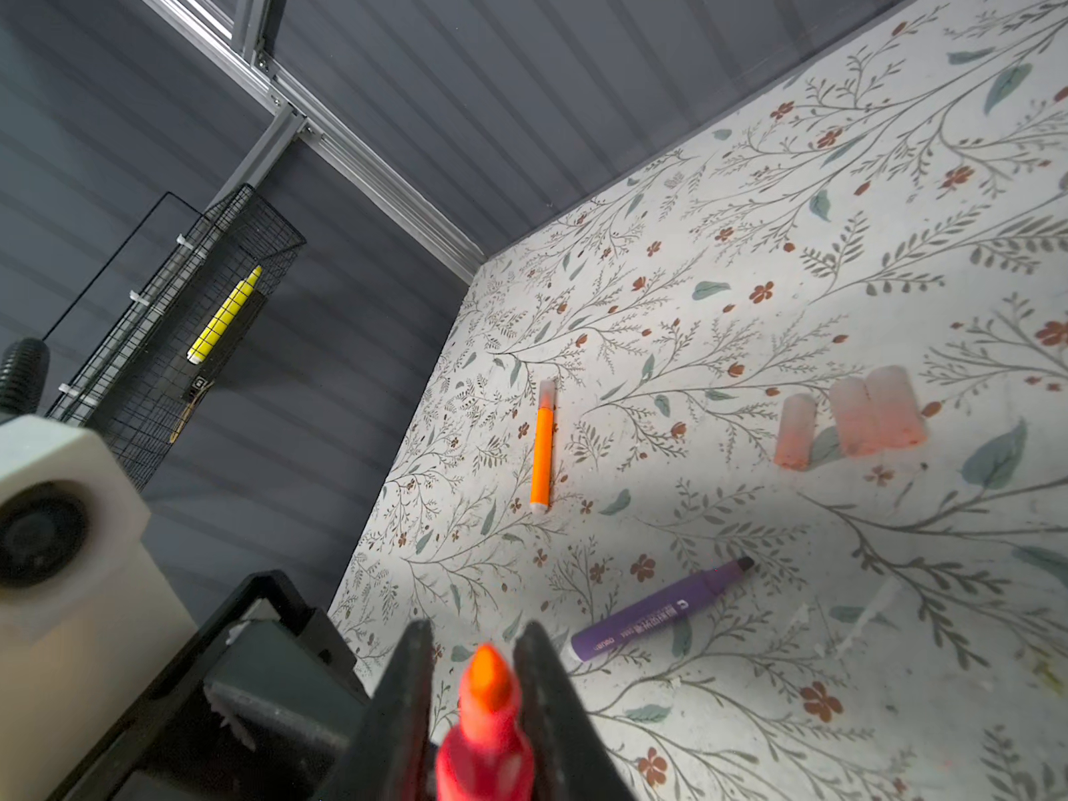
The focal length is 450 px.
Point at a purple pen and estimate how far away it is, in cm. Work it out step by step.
Pixel: (697, 591)
Edges: (572, 649), (752, 566)
Span in pixels = sqrt((752 - 572)^2 + (649 - 566)^2) = 198 px
Actual span ≈ 11.7 cm
Distance from the camera = focal length * actual span / span in pixels = 450 * 11.7 / 198 = 26.6 cm
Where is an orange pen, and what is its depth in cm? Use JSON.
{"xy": [541, 479], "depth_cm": 38.8}
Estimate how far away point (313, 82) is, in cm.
68.1
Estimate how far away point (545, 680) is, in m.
0.075
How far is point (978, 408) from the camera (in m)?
0.202
